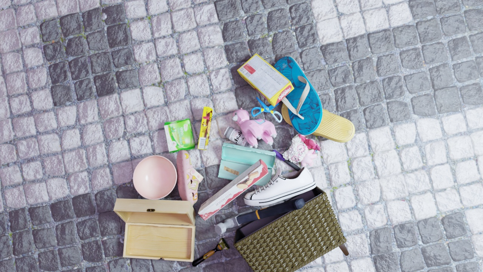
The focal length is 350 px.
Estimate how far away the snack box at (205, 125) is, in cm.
120.9
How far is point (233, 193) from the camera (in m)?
1.140
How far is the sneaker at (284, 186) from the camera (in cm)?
116.3
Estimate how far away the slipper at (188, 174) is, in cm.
119.9
